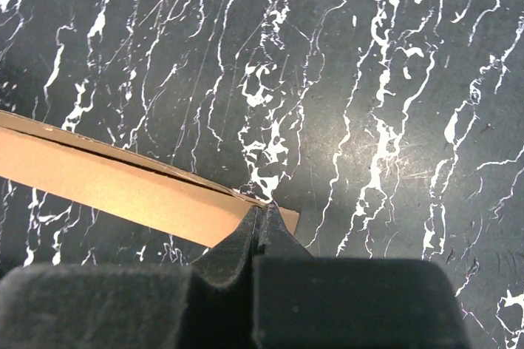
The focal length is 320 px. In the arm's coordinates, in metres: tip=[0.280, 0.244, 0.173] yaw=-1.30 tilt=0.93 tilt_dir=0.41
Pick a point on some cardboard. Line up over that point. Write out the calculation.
Cardboard: pixel (49, 158)
Where the gripper would land: (299, 200)
Error right in the image ~ -0.140 m
Error up in the image ~ 0.031 m
Image right, in the arm's axes = (cos(yaw), sin(yaw)) = (cos(-1.30), sin(-1.30)) = (0.267, -0.964)
Image up, in the arm's axes = (-sin(yaw), cos(yaw)) = (0.964, 0.267)
Move = error right * image right + error up * image up = -0.140 * (0.267, -0.964) + 0.031 * (0.964, 0.267) = (-0.007, 0.143) m
Goal = tip + move = (0.280, 0.244) + (-0.007, 0.143) = (0.273, 0.387) m
Length of the move = sqrt((-0.007)**2 + 0.143**2) = 0.143 m
Lined up before the move (within 0.02 m)? 0.143 >= 0.02, so no
